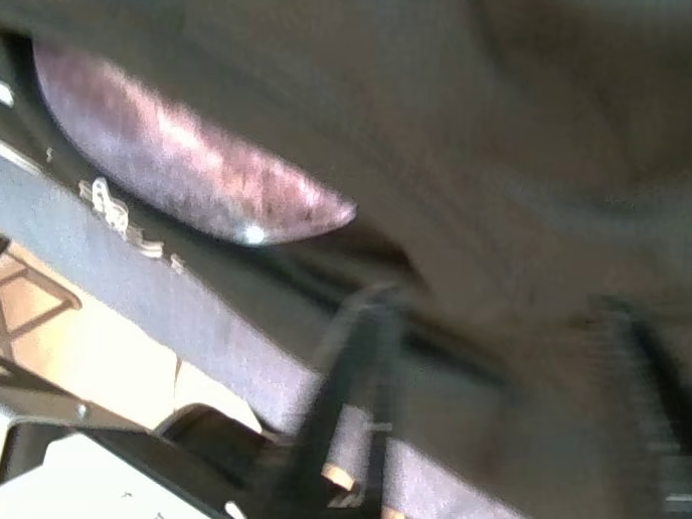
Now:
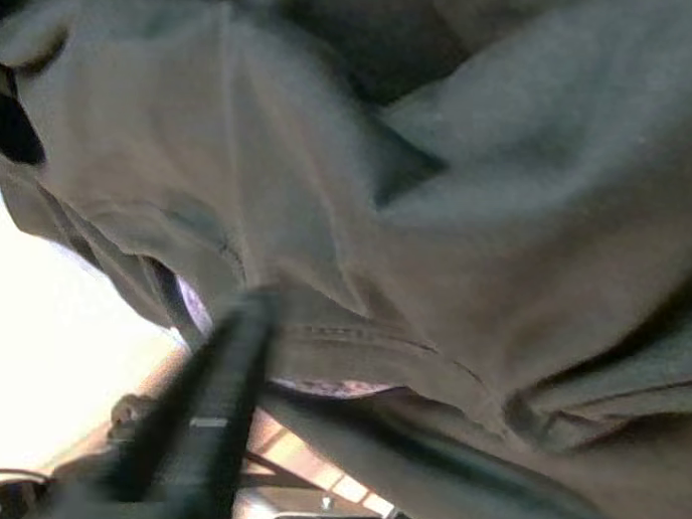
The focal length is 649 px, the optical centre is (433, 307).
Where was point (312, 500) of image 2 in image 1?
[64, 406]
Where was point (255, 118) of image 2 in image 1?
out of view
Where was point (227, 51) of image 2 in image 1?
out of view
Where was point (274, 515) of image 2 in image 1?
[12, 419]
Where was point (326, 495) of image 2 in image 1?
[80, 403]
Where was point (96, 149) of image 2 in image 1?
out of view
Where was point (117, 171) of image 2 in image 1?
out of view
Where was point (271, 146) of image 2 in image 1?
out of view
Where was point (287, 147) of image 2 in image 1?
out of view
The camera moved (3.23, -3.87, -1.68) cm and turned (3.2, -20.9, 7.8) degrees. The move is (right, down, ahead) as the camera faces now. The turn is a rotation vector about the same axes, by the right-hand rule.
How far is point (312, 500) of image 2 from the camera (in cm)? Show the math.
In image 1: (64, 406)
Lens distortion: small
Corrected for the turn = (64, 406) rotated by (-3.2, 20.9, -7.8) degrees = (347, 459)
Shift in y = 459 − 500 = -41 px
Pixels from centre = 459 − 307 = 152 px
Depth = (focal length × move down − pixels from centre × move ahead) ÷ shift = (649 × (-3.87) − 152 × (-1.68)) ÷ (-41) = (-2511.63 − (-255.36)) ÷ (-41) = -2256.27 ÷ (-41) = 55.0 cm
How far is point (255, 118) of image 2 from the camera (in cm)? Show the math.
In image 1: out of view, so can't triangulate
Estimated depth ≈ 12.8 cm
